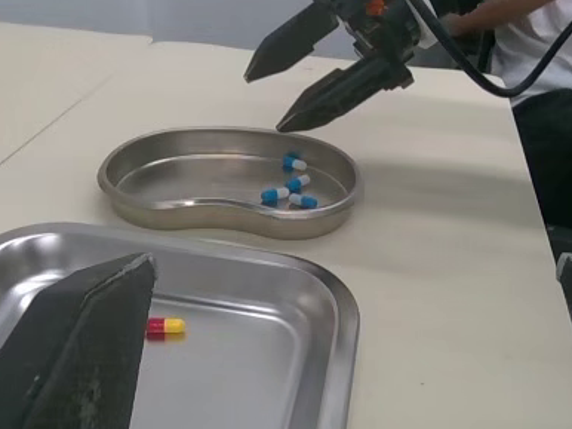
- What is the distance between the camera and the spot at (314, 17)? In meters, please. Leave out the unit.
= 0.384
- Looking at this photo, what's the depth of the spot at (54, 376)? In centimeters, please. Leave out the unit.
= 6.3
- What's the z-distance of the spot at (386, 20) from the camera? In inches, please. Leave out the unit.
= 13.2
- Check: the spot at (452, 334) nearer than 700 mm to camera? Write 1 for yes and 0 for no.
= 1
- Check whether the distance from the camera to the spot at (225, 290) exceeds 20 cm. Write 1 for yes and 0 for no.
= 1
